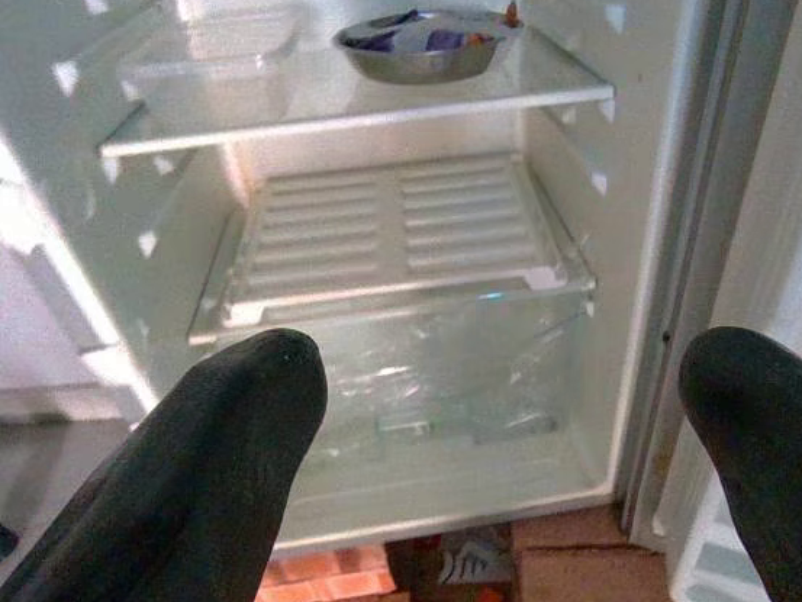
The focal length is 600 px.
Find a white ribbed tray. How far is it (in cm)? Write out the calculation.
Location: (356, 234)
Endpoints: (237, 255), (542, 217)
Size in the image = sqrt((542 - 237)**2 + (255 - 217)**2) = 307 px
Real size ~ 30.1 cm
Distance from the camera = focal length * real size / size in the image = 600 * 30.1 / 307 = 58.8 cm
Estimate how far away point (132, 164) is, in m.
0.451
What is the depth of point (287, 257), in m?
0.568
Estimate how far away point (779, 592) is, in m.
0.079
